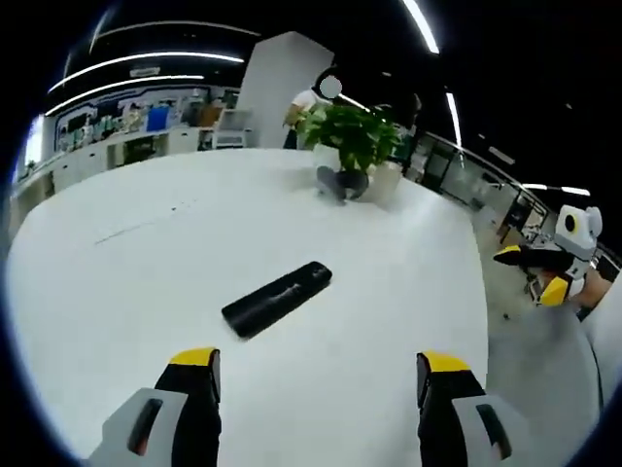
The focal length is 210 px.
Weighing the potted green plant against the black remote control for camera distance, the nearer is the black remote control.
From the white round table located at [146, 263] to the black remote control located at [276, 299] it is 7.8 in.
A grasp on the black remote control requires a jaw opening of about 1.6 in.
